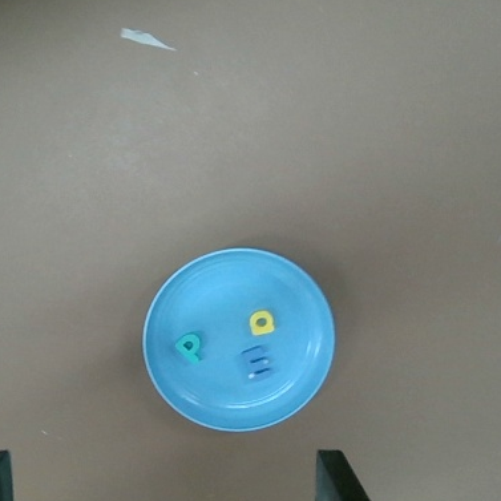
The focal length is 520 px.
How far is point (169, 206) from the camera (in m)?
0.532
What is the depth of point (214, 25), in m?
0.505
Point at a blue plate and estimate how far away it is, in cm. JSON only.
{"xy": [239, 328], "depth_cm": 54.8}
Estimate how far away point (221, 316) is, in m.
0.546
